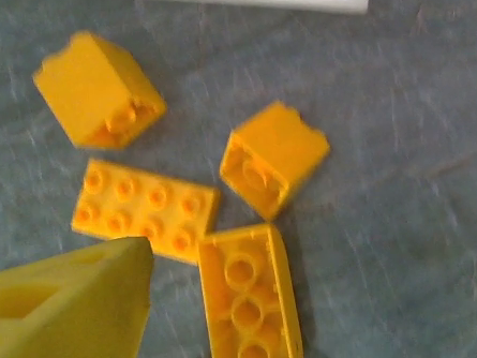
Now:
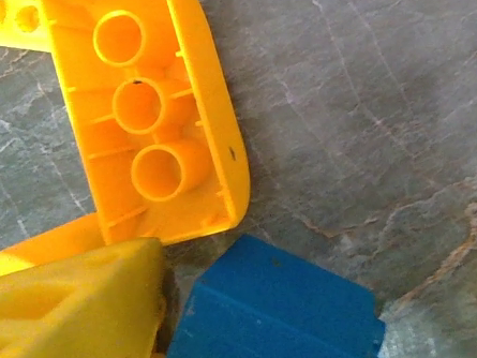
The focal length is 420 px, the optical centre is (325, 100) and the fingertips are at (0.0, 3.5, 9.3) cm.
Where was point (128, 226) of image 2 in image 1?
out of view
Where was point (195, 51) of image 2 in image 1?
[283, 285]
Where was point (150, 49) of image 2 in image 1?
[257, 280]
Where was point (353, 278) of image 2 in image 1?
out of view
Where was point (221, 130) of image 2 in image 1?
[292, 331]
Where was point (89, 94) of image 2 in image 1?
[218, 303]
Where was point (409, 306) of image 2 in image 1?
out of view
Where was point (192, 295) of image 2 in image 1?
out of view
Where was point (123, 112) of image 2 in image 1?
[238, 317]
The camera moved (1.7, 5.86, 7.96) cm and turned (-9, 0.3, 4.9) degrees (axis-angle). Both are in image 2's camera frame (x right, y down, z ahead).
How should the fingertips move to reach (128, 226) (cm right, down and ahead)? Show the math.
In image 1: out of view, so can't triangulate
Depth: about 10.0 cm
Right of the camera = (x - centre x) * depth / focal length = (128 - 325) * 10.0 / 420 = -4.7 cm
Down from the camera = (y - centre y) * depth / focal length = (226 - 100) * 10.0 / 420 = 3.0 cm
Offset = (right, down, depth) - fingertips = (-4.7, 3.0, 10.0) - (0.0, 3.5, 9.3) = (-4.7, -0.5, 0.7) cm
Between the fingers? maybe
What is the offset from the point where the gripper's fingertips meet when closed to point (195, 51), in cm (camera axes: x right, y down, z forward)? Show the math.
In image 1: (283, 285)
Lens distortion: small
With the camera's turn undone = (283, 285) rotated by (9, -0.3, -4.9) degrees = (295, 214)
Parallax in y = 214 - 51 = 163 px
Pixels from centre = 214 - 100 = 114 px
Depth = (focal length * move down - pixels from centre * move ahead) / parallax = (420 * 5.86 - 114 * 7.96) / 163 = (2461.2 - 907.44) / 163 = 1553.76 / 163 = 9.5 cm
Right of the camera = (x - centre x) * depth / focal length = (195 - 325) * 9.5 / 420 = -2.9 cm
Down from the camera = (y - centre y) * depth / focal length = (51 - 100) * 9.5 / 420 = -1.1 cm
Offset = (right, down, depth) - fingertips = (-2.9, -1.1, 9.5) - (0.0, 3.5, 9.3) = (-2.9, -4.6, 0.2) cm
Between the fingers? no
